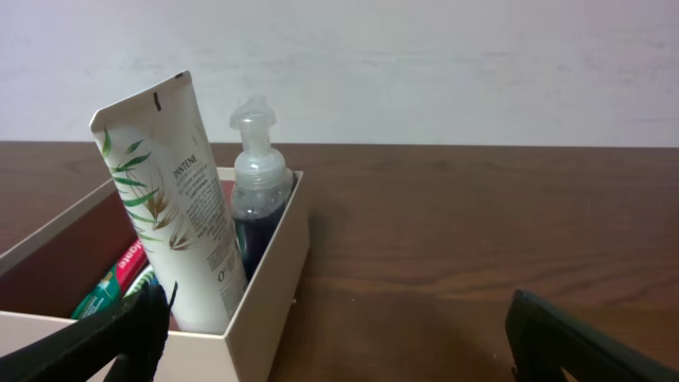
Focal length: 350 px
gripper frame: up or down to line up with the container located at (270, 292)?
Down.
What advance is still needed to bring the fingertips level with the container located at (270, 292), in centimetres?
12.1 centimetres.
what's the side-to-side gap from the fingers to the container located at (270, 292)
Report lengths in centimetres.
4.8 centimetres to the left.
